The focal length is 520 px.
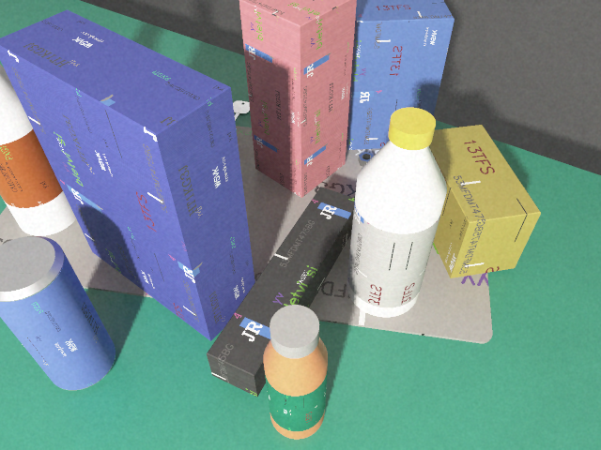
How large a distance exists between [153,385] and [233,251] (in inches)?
5.07

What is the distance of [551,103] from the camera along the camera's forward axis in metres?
0.84

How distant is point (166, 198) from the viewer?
327 millimetres

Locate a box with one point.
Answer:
[394,64]

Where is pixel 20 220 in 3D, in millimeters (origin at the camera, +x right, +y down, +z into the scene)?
(-273, -4, 520)

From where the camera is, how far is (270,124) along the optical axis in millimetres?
525

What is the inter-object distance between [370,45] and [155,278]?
11.95 inches

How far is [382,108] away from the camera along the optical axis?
576mm

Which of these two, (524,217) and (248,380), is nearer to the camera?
(248,380)

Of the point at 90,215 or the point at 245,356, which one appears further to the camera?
the point at 90,215

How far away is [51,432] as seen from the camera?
0.40 meters

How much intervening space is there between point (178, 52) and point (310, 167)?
35.5 cm

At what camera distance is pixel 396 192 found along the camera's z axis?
36.2cm

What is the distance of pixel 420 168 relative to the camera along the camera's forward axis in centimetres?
35.6

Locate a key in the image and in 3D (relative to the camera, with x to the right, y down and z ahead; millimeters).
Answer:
[240, 109], at (-76, -148, 673)

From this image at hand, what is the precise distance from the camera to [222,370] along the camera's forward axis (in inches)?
16.16

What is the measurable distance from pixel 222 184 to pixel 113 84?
9.0 cm

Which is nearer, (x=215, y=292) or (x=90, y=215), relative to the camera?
(x=215, y=292)

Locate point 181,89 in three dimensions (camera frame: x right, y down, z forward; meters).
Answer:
(-0.070, -0.081, 0.314)
